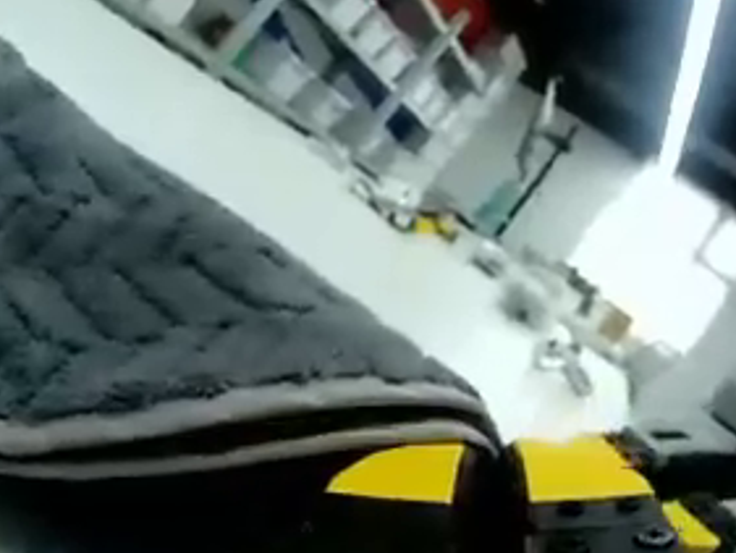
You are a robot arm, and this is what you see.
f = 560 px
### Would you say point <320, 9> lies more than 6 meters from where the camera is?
no

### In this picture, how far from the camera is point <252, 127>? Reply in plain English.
1.07 meters from the camera.

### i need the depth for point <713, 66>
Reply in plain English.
Its depth is about 3.45 meters.

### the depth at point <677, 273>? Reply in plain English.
Point <677, 273> sits about 5.38 meters away.

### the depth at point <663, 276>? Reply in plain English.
It's roughly 5.43 meters from the lens.

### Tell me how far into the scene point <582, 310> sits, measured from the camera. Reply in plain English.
Its depth is about 4.08 meters.

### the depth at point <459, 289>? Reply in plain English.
About 1.07 meters from the camera.

